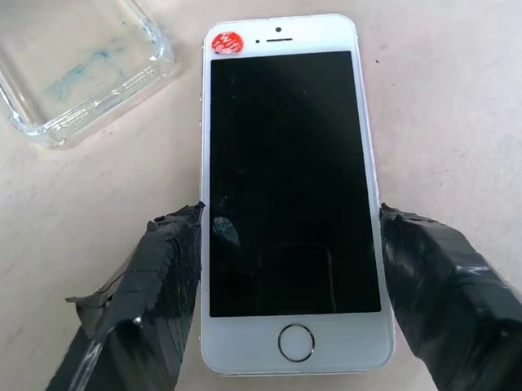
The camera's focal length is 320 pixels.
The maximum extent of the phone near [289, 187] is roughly 12.0 cm.
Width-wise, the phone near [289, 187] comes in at 5.5 cm.
